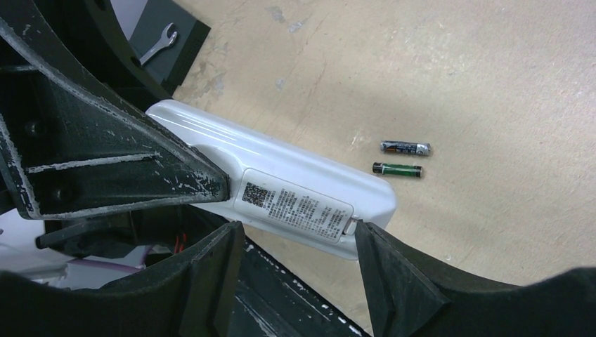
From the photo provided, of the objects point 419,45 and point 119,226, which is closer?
point 419,45

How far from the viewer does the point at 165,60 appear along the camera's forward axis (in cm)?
45.7

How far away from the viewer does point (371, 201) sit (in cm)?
14.8

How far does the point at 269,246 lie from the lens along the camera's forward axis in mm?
344

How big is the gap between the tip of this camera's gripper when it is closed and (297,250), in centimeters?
18.3

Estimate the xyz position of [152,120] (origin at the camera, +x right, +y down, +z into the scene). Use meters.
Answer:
(-0.066, -0.023, 0.132)

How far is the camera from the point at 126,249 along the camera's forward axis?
1.131ft

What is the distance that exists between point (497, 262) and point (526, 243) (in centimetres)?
2.5

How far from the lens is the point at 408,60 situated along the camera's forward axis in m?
0.28

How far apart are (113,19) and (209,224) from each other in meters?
0.28

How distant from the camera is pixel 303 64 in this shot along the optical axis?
34.5 centimetres

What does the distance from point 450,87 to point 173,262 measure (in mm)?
254

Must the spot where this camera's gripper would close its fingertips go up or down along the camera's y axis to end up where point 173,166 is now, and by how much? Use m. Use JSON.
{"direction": "up", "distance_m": 0.029}

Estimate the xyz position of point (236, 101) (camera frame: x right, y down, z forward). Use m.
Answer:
(-0.088, -0.093, 0.398)

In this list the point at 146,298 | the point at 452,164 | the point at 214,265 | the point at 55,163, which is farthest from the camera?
the point at 452,164

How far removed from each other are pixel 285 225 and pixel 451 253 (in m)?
0.16

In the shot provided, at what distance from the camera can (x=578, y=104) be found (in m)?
0.21

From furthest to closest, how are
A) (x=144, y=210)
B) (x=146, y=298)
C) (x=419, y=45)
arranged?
(x=144, y=210), (x=419, y=45), (x=146, y=298)

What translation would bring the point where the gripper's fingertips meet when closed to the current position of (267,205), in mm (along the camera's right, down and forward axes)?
(-16, -10, 0)

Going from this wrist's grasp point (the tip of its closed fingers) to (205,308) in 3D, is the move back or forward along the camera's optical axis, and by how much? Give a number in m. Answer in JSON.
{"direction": "back", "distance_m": 0.050}

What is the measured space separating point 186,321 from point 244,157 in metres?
0.08

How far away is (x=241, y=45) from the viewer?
1.333 ft

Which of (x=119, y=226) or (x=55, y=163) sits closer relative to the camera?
(x=55, y=163)

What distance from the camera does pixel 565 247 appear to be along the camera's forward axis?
206mm

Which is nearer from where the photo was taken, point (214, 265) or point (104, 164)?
point (214, 265)

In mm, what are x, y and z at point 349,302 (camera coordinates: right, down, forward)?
(43, 122, 286)

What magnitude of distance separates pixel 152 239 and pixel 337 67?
30.2cm
